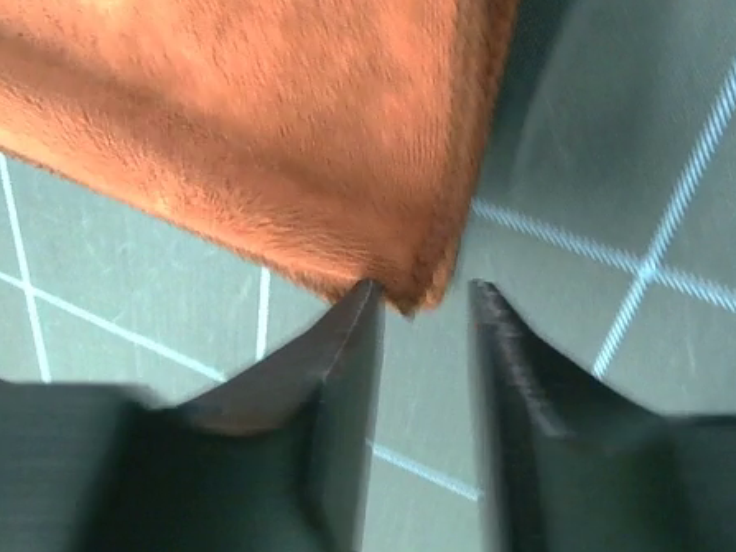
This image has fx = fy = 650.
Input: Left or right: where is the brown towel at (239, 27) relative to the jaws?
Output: Left.
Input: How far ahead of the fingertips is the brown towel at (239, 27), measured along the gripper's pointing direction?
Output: 1.9 in.
